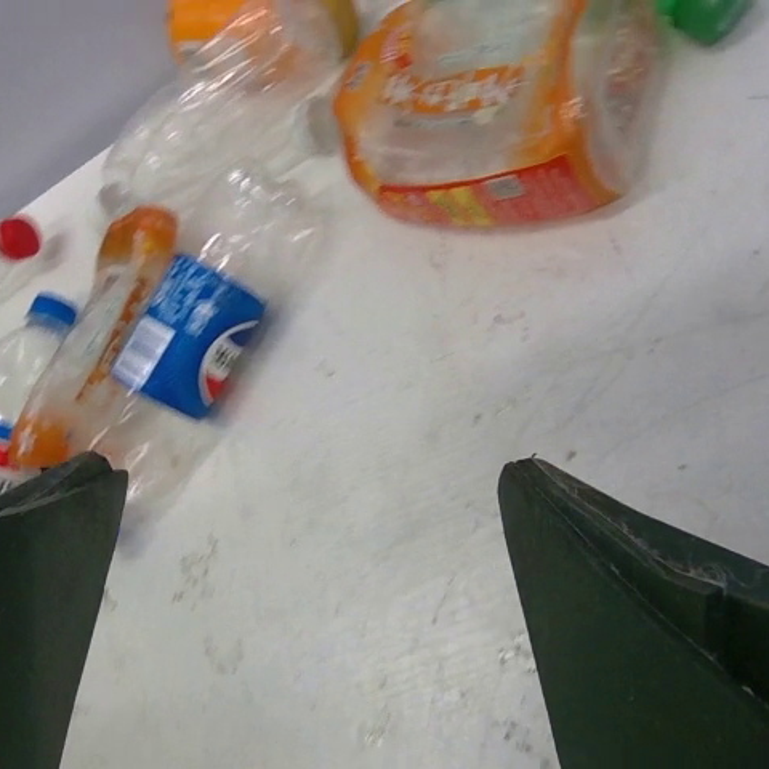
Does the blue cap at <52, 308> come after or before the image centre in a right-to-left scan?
after
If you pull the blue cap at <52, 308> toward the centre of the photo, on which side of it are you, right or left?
right
